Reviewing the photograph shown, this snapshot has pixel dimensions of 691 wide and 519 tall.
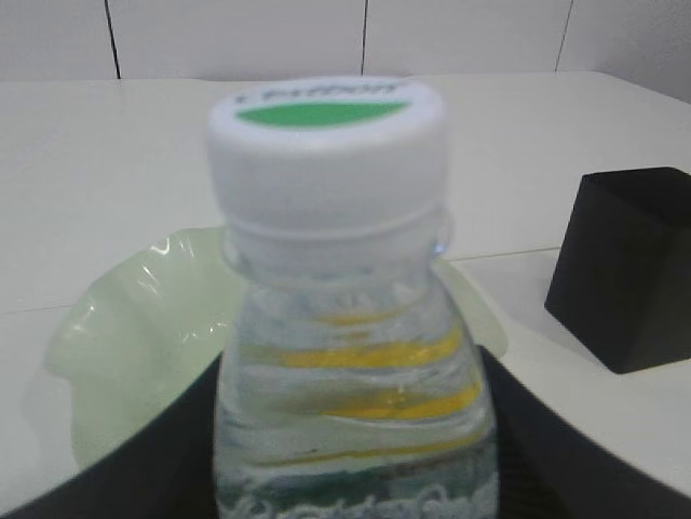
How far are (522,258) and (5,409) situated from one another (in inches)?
14.41

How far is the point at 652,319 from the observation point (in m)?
0.30

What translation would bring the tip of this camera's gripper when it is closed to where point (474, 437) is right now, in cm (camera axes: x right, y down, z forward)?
(2.2, 0.6, -1.9)

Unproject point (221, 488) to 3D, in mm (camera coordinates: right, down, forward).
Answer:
(-21, 41, 90)

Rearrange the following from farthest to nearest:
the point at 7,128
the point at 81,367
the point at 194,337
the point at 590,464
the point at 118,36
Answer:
the point at 118,36 → the point at 7,128 → the point at 194,337 → the point at 81,367 → the point at 590,464

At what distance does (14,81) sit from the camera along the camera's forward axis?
81.2 cm

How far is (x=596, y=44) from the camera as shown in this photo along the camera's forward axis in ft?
3.44

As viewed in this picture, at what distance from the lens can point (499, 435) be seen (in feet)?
0.29

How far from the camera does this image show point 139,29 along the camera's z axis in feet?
2.69

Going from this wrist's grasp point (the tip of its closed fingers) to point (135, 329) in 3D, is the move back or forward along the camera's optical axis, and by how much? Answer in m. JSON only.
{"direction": "forward", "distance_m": 0.168}

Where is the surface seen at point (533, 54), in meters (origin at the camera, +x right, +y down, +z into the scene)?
(0.358, -0.357, 1.020)

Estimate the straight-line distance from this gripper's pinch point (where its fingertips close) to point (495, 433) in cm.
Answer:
3.8

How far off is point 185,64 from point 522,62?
2.031 ft

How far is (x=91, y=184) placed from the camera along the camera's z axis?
20.47 inches

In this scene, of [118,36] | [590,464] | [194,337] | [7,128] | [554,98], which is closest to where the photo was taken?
[590,464]

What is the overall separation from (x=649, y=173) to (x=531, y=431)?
310 millimetres

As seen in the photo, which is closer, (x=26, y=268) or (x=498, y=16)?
(x=26, y=268)

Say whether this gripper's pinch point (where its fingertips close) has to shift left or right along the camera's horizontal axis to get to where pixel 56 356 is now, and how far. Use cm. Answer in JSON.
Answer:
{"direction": "left", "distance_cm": 13.4}

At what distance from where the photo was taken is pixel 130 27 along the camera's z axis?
2.669 ft

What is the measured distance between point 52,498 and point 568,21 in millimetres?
1135

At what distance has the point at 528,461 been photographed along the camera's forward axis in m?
0.07

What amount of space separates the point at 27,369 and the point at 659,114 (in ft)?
2.91

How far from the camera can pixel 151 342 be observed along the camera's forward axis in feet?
0.97

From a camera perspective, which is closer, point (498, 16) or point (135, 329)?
point (135, 329)

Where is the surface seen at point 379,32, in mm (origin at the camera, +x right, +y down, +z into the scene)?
(57, -360, 920)

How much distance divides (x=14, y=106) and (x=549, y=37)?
900 millimetres

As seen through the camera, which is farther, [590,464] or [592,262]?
[592,262]
